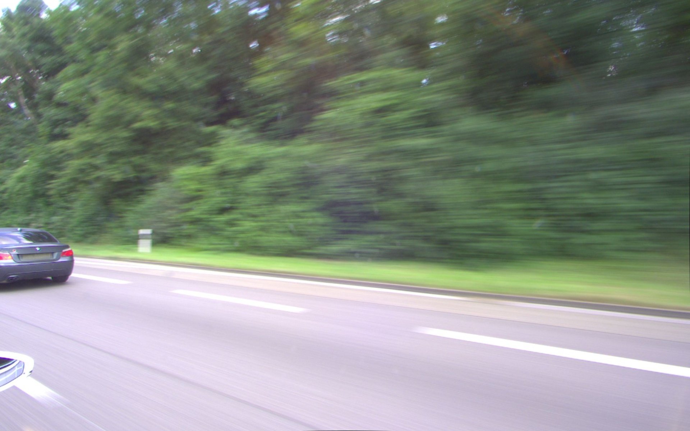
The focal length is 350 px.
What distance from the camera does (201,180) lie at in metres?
18.1

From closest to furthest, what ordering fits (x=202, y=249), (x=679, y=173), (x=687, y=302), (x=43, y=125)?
(x=687, y=302)
(x=679, y=173)
(x=202, y=249)
(x=43, y=125)

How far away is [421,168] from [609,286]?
6.06 metres

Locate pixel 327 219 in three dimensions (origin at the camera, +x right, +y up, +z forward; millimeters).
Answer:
(-609, 100, 12373)

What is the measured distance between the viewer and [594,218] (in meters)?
8.73

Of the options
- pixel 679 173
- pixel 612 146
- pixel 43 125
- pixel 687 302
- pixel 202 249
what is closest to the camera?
pixel 687 302

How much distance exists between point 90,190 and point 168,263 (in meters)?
13.0

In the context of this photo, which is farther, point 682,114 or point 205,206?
point 205,206

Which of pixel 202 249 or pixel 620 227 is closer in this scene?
pixel 620 227

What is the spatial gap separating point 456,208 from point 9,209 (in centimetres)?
4153

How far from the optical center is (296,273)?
10247 millimetres

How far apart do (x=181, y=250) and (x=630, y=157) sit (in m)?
16.5

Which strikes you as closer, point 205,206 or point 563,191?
point 563,191

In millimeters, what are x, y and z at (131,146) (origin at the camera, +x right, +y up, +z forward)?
(-12491, 4264, 20634)

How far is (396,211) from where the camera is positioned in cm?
1096

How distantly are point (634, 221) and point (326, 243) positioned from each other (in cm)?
864

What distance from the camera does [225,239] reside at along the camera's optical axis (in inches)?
602

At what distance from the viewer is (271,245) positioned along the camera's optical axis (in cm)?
1363

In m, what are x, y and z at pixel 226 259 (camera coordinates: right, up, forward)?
(-4.41, -1.32, 13.07)

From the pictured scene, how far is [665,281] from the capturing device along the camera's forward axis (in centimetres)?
751

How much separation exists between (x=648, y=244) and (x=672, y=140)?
2.27 m

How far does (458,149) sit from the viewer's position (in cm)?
1081

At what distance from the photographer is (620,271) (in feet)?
27.0
